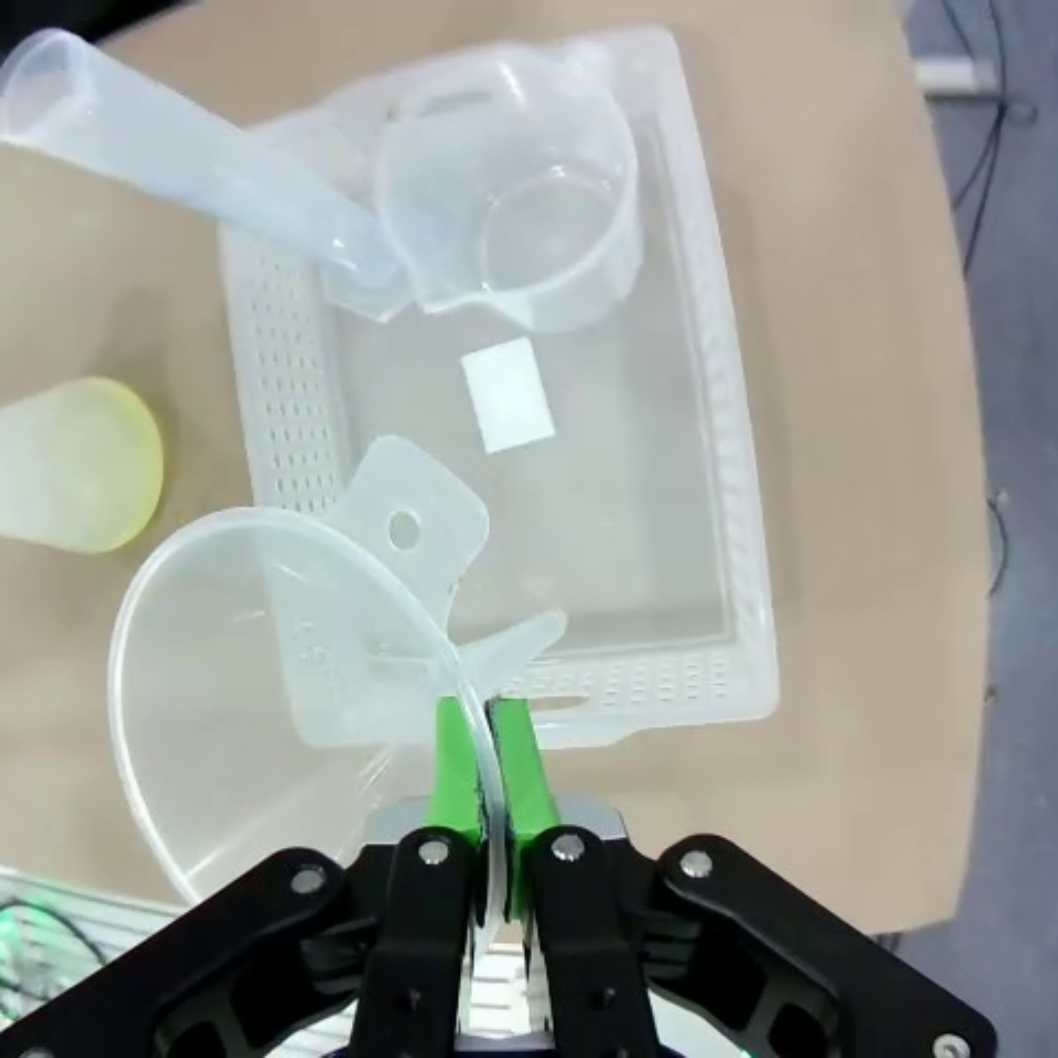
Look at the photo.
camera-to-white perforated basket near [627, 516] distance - 37.8cm
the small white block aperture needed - 3.6cm
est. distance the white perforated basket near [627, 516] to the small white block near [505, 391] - 8.5cm
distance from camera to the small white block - 38.8cm
